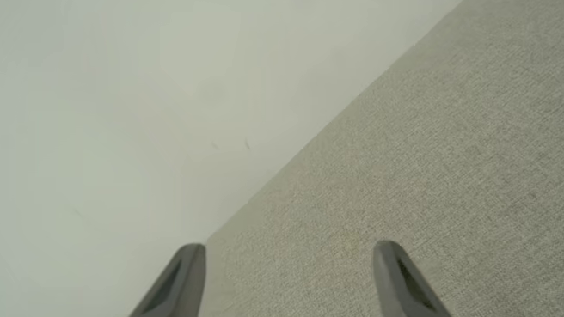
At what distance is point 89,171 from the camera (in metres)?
0.673

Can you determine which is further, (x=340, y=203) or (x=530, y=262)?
(x=340, y=203)

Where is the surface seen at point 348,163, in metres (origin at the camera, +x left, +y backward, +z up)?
(-0.054, -0.345, -0.004)

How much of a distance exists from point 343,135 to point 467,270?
0.723 ft

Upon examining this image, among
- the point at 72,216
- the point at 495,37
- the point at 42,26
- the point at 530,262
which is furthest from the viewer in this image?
the point at 72,216

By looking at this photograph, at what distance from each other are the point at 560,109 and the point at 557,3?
10.9 centimetres

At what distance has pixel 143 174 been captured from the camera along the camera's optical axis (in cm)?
67.7

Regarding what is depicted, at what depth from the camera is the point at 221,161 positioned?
0.671 metres

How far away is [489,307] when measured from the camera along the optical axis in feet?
0.555

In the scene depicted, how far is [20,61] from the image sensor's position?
612mm

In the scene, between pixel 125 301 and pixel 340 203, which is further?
pixel 125 301

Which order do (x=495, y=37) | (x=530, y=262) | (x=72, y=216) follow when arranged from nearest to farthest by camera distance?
(x=530, y=262) → (x=495, y=37) → (x=72, y=216)

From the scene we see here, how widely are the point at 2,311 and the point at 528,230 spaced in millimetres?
908

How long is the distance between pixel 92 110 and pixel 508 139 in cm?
57.0

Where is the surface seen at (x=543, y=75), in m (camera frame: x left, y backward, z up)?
(-0.149, -0.244, 0.048)

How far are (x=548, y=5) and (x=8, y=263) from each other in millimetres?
841

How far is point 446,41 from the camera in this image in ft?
1.216

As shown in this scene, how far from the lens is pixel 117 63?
2.020ft

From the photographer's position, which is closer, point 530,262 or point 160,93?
point 530,262

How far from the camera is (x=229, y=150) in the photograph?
2.186ft

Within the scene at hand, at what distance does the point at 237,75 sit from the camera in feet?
2.049

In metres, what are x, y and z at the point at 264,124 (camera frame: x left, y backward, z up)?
(0.025, -0.652, 0.049)

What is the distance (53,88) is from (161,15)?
7.27 inches
